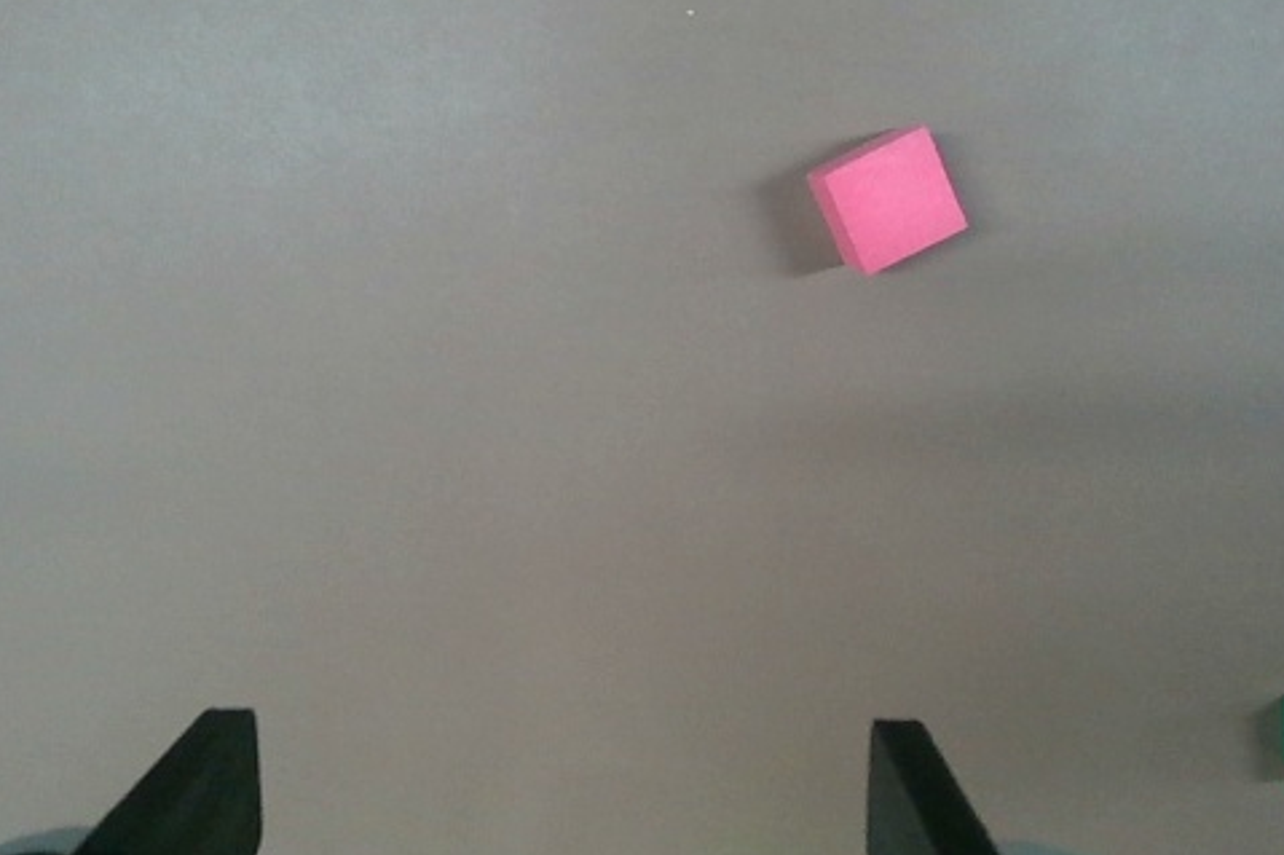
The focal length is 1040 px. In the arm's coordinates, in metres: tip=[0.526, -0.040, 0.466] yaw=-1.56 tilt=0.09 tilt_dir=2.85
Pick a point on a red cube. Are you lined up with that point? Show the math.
Red cube: at (888, 196)
Where the gripper would land: (635, 350)
Offset right in the image ≈ 0.137 m
Offset up in the image ≈ 0.089 m
Image right, in the arm's axes = (cos(yaw), sin(yaw)) = (cos(-1.56), sin(-1.56)) = (0.011, -1.000)
Image up, in the arm's axes = (-sin(yaw), cos(yaw)) = (1.000, 0.011)
Move = offset right * image right + offset up * image up = 0.137 * (0.011, -1.000) + 0.089 * (1.000, 0.011) = (0.091, -0.136) m
New position = tip + move = (0.526, -0.040) + (0.091, -0.136) = (0.617, -0.176) m
Distance to move = sqrt(0.091^2 + (-0.136)^2) = 0.164 m
Lined up (within 0.02 m)? 0.164 >= 0.02, so no
